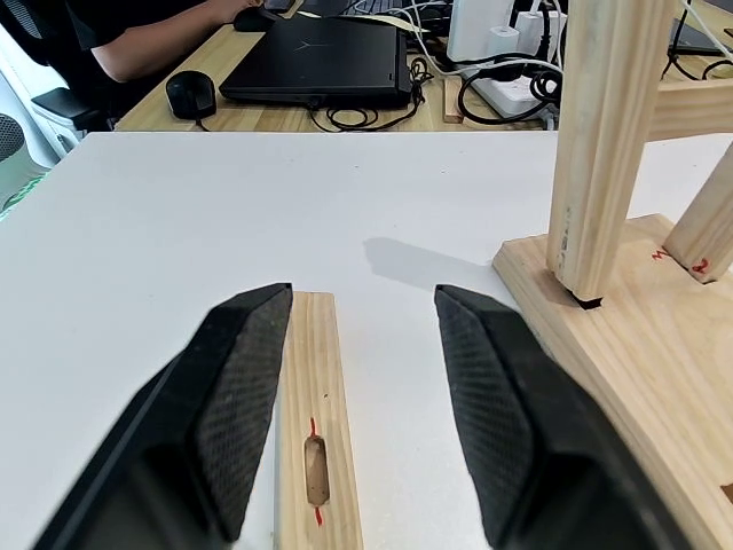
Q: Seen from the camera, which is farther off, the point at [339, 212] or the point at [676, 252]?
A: the point at [339, 212]
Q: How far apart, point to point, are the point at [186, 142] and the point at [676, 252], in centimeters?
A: about 47.2 centimetres
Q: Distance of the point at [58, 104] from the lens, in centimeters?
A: about 76.2 centimetres
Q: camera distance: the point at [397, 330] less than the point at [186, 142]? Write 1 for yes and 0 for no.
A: 1
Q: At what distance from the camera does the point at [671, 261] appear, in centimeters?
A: about 24.2 centimetres
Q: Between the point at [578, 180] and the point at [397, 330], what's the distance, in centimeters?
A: about 13.4 centimetres
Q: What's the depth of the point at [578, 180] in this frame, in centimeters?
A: about 17.3 centimetres
